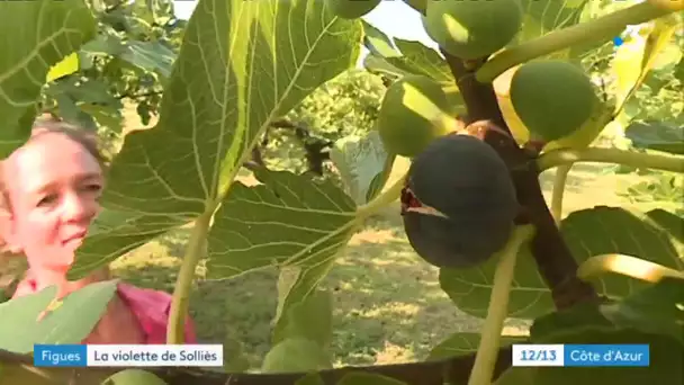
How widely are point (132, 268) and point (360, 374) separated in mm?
3214

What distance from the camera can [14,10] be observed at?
33cm

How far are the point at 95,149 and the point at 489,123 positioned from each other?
29.9 inches

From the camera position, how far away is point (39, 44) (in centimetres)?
35

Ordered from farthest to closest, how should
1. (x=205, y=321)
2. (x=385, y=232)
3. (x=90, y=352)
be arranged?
(x=385, y=232) > (x=205, y=321) > (x=90, y=352)

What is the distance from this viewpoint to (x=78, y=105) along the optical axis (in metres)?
1.76

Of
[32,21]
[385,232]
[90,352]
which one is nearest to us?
[32,21]

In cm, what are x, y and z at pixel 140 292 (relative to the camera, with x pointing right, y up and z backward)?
(-26, -13, -112)

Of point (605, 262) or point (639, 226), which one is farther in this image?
point (639, 226)

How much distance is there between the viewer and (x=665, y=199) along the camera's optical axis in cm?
143

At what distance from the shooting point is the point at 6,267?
1.25 metres

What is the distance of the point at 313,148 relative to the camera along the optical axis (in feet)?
9.57

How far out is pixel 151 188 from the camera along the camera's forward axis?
1.37ft

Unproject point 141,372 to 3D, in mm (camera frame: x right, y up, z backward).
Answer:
(-89, -80, -384)

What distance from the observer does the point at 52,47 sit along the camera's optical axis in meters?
0.35

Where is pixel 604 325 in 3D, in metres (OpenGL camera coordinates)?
(0.11, -0.05, -0.35)

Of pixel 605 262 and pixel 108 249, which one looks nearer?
pixel 605 262

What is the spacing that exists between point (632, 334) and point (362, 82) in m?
2.84

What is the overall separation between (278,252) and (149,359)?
0.10 m

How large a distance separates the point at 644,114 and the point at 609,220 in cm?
85

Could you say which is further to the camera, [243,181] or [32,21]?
[243,181]

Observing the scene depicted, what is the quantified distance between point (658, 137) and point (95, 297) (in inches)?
11.8

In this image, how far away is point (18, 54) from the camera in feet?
1.13
